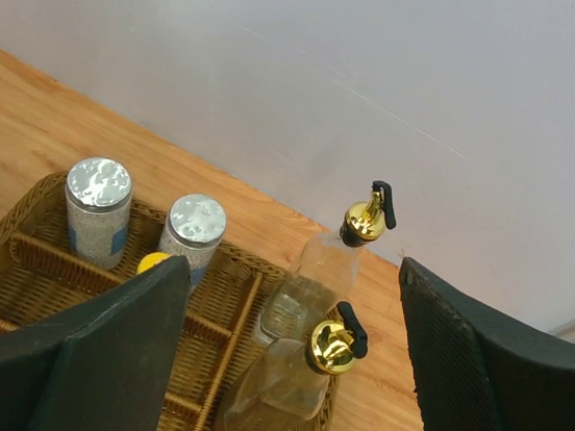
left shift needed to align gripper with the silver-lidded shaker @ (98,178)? yep
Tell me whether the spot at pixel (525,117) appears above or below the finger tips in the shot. above
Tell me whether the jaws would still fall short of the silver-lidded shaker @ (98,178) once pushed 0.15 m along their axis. yep
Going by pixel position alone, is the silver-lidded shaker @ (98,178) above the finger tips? yep
